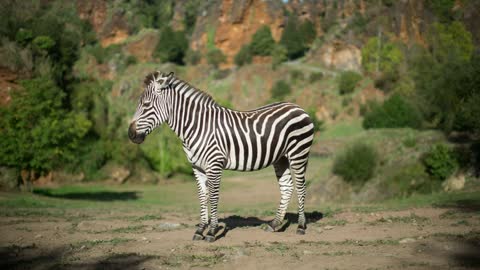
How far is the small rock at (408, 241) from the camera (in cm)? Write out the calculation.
Endpoints: (398, 242), (415, 239)
Physical span ≈ 28.6 cm
Span in the image = √((415 - 398)² + (242 - 239)²) = 17 px
Focal length ≈ 460 px
Distance from the camera = focal length · physical span / span in the image = 460 · 28.6 / 17 = 773.9 cm
